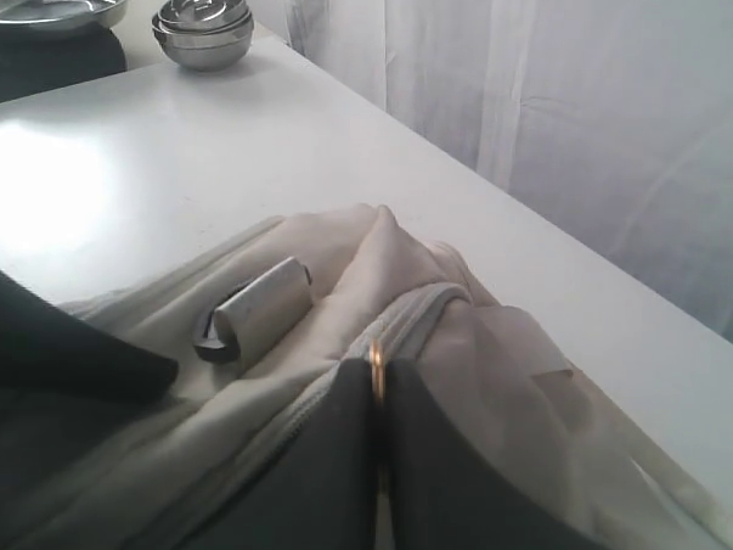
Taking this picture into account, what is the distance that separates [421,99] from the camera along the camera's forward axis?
861 millimetres

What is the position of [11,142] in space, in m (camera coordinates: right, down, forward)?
(-0.440, -0.164, 0.745)

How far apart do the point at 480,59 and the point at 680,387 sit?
0.446m

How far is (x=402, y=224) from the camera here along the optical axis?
1.985ft

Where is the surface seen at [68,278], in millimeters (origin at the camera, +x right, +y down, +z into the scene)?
(-273, 2, 556)

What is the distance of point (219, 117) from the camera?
78.4cm

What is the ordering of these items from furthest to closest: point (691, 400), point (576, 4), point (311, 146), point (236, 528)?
point (311, 146)
point (576, 4)
point (691, 400)
point (236, 528)

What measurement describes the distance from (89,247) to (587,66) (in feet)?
1.710

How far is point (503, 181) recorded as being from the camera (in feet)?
2.548

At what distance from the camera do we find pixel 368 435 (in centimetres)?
9.6

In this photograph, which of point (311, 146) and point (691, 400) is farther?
point (311, 146)

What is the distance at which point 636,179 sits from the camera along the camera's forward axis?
0.596 meters

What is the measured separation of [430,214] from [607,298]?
0.189m

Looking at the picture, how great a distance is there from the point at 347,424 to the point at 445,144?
2.625ft

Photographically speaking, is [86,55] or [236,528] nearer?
[236,528]

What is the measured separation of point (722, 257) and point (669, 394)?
0.595 ft

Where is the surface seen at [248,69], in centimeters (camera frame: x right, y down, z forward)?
(-17.9, -31.0, 89.8)

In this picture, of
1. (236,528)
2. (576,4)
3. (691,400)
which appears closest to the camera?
(236,528)

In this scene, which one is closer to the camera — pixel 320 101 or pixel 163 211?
pixel 163 211

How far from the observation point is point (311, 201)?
2.097ft

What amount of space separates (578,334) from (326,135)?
40.5 centimetres

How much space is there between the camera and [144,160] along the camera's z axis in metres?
0.711

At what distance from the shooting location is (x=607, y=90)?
58.1 centimetres
